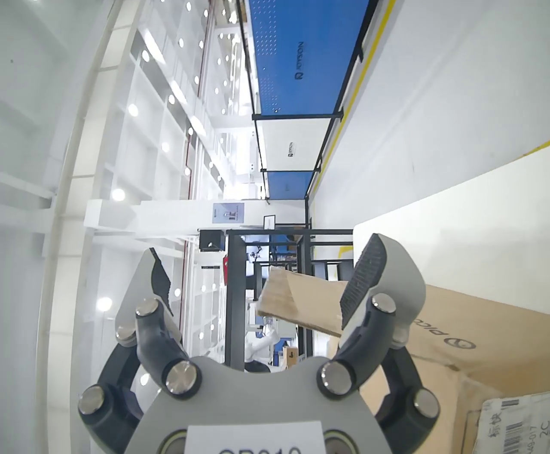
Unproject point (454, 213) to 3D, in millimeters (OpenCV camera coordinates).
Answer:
(273, -20, 288)

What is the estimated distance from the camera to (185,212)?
4.378 metres

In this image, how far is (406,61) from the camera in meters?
1.251

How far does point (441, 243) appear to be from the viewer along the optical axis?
1.049ft

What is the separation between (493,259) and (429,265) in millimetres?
124

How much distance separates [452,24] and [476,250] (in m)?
1.331

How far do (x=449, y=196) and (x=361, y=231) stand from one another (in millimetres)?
353

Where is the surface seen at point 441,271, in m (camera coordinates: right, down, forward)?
(0.279, 0.072, 0.321)

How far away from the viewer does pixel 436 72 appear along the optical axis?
100.5cm

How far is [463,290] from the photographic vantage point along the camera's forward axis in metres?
0.278

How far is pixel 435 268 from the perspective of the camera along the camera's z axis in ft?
1.093

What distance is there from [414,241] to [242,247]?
32.74 inches

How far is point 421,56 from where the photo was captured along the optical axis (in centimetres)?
110.2

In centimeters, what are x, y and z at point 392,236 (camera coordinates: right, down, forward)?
(28.5, 2.3, 46.5)

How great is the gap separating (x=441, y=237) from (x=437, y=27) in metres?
1.402

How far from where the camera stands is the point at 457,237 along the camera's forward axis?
0.286 metres

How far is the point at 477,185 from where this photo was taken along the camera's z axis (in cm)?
24.8
